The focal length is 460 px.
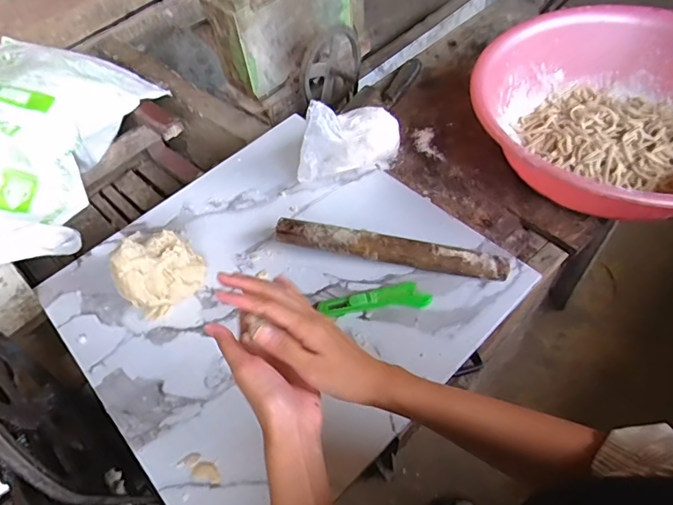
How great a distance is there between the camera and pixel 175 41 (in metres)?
1.662

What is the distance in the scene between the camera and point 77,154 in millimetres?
1022

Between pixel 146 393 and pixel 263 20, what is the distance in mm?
821

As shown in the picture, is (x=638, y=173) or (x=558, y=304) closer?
(x=638, y=173)

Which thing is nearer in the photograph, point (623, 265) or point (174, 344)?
point (174, 344)

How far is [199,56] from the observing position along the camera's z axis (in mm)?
1763

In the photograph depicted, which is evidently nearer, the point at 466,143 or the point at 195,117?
the point at 466,143

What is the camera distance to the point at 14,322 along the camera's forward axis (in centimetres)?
88.1

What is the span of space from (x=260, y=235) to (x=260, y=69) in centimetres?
58.8

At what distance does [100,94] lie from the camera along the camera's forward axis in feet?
3.410

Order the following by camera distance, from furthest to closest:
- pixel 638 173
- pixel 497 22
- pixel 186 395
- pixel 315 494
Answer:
1. pixel 497 22
2. pixel 638 173
3. pixel 186 395
4. pixel 315 494

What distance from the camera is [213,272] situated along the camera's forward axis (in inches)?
25.28

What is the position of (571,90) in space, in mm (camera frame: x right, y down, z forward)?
(391, -269, 764)

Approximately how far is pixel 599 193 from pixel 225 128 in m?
0.894

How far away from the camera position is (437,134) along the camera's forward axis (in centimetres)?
78.6

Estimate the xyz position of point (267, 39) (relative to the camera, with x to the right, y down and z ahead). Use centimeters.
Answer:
(-15.8, -48.5, 105.5)

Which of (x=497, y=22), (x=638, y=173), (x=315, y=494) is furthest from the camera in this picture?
(x=497, y=22)

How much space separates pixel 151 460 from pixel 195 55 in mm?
1616

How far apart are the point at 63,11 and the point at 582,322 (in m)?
1.881

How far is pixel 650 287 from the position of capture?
4.978 ft

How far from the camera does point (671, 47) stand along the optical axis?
27.85 inches

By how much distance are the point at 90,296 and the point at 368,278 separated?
0.386m

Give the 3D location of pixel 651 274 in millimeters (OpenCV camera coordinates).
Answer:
(1031, 73, 1499)
